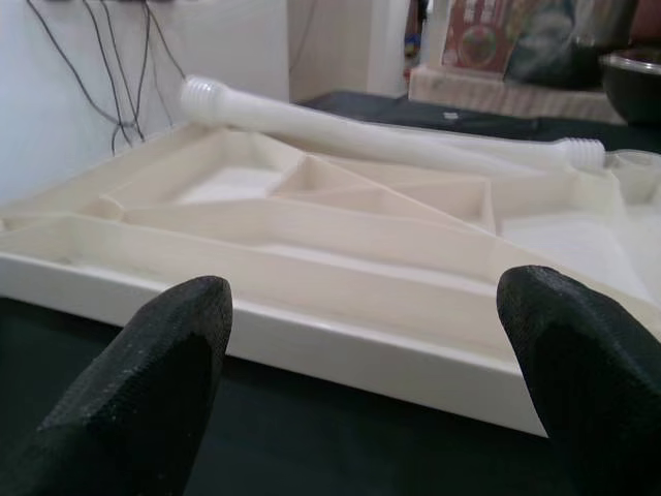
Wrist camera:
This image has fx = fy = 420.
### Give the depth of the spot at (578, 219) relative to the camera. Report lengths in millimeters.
Depth: 305 mm.

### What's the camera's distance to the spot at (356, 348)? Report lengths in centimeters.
15.6 cm or so.

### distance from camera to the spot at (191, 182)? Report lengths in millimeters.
The spot at (191, 182) sits about 328 mm away.

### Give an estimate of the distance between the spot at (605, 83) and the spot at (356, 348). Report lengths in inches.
Around 26.0 in.

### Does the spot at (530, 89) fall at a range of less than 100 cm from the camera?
yes

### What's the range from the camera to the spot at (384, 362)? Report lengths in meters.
It's about 0.156 m away.

